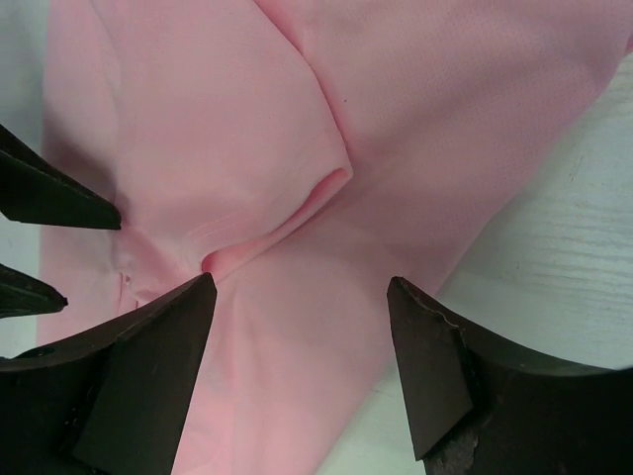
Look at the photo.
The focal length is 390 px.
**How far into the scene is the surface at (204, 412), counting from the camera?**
10.3 in

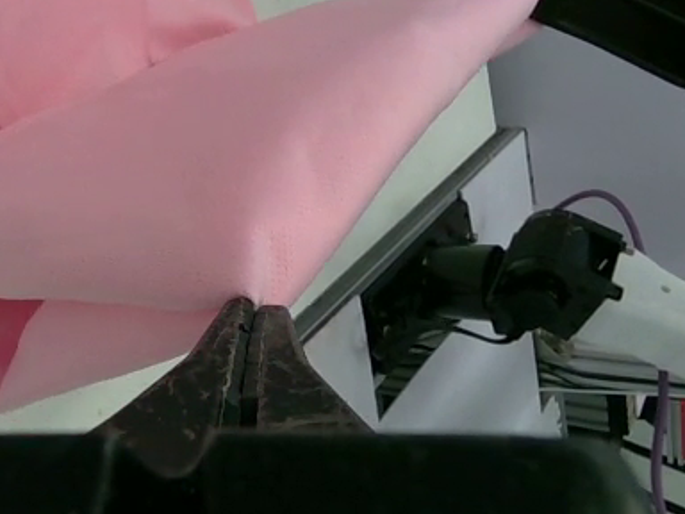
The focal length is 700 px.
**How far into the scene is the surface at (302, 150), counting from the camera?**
7.1 in

